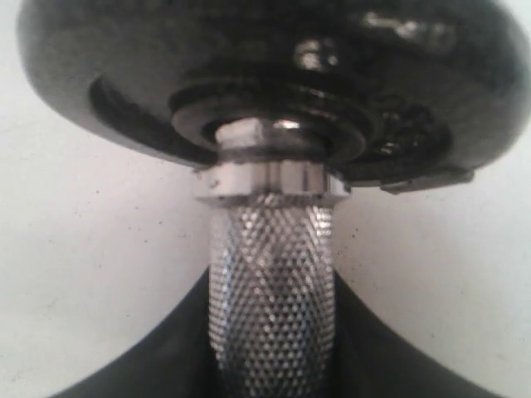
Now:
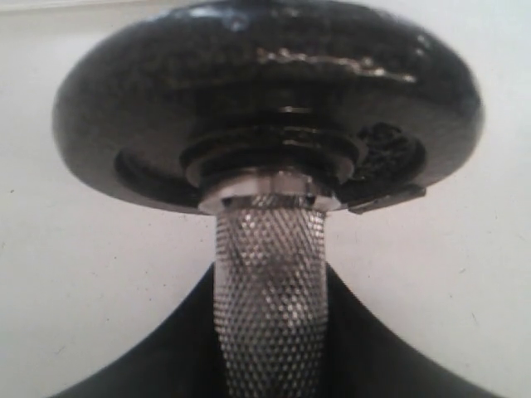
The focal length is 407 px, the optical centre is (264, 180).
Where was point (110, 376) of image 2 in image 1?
on the gripper
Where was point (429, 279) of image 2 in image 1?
[520, 176]
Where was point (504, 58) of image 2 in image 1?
out of view
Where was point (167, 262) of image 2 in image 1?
[149, 173]
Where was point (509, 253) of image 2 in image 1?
out of view
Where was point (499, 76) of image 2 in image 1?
out of view
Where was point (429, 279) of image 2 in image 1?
[521, 175]
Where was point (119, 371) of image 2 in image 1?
on the gripper
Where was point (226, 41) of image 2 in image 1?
out of view
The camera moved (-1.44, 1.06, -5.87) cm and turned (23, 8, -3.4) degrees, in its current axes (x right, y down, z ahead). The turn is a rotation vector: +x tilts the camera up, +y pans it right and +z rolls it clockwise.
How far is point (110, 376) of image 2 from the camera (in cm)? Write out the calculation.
In image 1: it moves with the camera, so can't triangulate
Depth by eye ≈ 6.5 cm
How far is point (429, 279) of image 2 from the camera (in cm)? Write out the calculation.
In image 1: (520, 176)
Lens distortion: small
Without the rotation = (520, 176) rotated by (-23, -8, 3.4) degrees = (459, 356)
Disparity in y = 356 - 279 = 77 px
Pixels from centre = 356 - 180 = 176 px
Depth = (focal length * move down - pixels from centre * move ahead) / disparity = (407 * 1.06 - 176 * (-5.87)) / 77 = (431.42 - (-1033.12)) / 77 = 1464.54 / 77 = 19.0 cm
